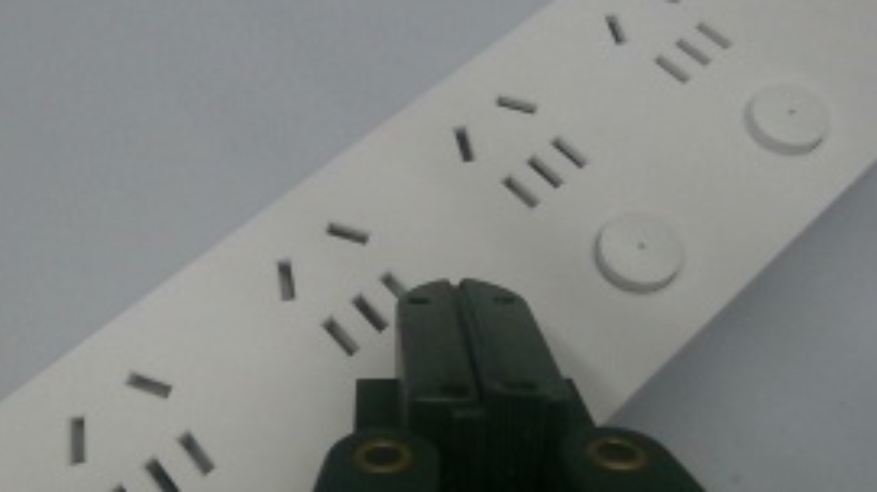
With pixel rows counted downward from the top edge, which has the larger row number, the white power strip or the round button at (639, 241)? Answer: the round button
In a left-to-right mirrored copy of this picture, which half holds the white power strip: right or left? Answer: left
